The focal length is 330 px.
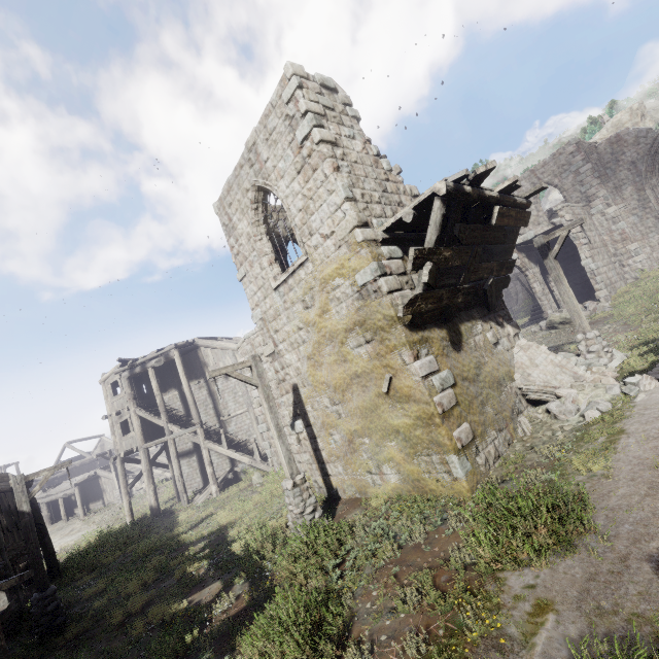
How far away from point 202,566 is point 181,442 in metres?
14.6

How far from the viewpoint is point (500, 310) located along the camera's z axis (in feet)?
35.8

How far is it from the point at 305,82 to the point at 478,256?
254 inches

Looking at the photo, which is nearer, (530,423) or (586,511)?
(586,511)

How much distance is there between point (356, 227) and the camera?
783 cm

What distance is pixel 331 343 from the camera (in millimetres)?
9273

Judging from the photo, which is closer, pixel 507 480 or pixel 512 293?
pixel 507 480

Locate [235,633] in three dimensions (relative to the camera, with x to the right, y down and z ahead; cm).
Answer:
(-183, 592, 641)

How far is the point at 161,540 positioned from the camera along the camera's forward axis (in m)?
14.6

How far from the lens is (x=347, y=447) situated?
31.4 ft

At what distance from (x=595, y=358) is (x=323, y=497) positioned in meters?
9.89

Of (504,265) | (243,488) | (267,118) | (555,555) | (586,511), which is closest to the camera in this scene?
(555,555)

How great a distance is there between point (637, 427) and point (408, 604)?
18.0 feet

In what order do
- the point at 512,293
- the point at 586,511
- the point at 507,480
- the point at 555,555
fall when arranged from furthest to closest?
the point at 512,293, the point at 507,480, the point at 586,511, the point at 555,555

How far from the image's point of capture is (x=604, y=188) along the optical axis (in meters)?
22.4

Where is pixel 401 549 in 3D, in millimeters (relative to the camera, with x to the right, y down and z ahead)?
(1379, 4235, 6348)

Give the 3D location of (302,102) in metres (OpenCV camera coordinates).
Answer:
(-0.69, -5.70, 8.27)

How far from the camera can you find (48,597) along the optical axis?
9.93m

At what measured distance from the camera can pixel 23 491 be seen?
412 inches

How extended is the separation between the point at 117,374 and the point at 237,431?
942 cm

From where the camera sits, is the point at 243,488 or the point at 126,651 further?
the point at 243,488

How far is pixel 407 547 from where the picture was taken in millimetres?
6316

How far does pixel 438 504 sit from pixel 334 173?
8.01 metres
